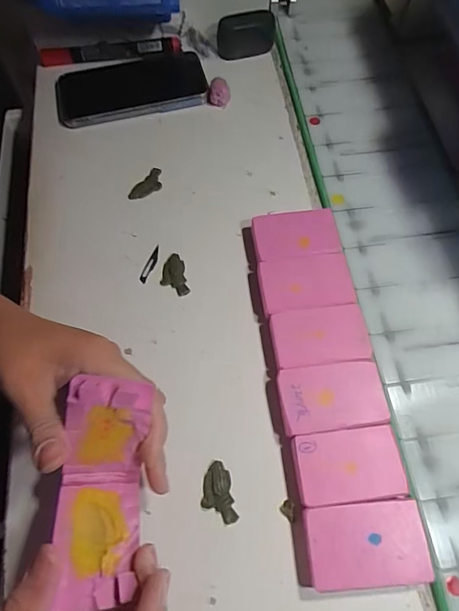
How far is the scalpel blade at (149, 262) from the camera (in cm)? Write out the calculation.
Edge pixels: (159, 246), (139, 280)
Real size ≈ 3.3 cm
Size in pixels = √((159 − 139)² + (280 − 246)²) = 39 px
Focal length ≈ 420 px
Depth = focal length × real size / size in pixels = 420 × 3.3 / 39 = 35.5 cm
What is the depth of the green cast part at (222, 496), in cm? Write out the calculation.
Edge pixels: (214, 460), (228, 525)
Real size ≈ 4.4 cm
Size in pixels = √((228 − 214)² + (525 − 460)²) = 66 px
Depth = focal length × real size / size in pixels = 420 × 4.4 / 66 = 28.0 cm
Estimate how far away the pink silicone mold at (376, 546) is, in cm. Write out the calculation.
Edge pixels: (306, 552), (426, 540)
Real size ≈ 7.4 cm
Size in pixels = √((426 − 306)² + (552 − 540)²) = 121 px
Depth = focal length × real size / size in pixels = 420 × 7.4 / 121 = 25.7 cm
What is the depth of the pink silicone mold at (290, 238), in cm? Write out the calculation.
Edge pixels: (252, 240), (337, 229)
Real size ≈ 7.0 cm
Size in pixels = √((337 − 252)² + (240 − 229)²) = 86 px
Depth = focal length × real size / size in pixels = 420 × 7.0 / 86 = 34.2 cm
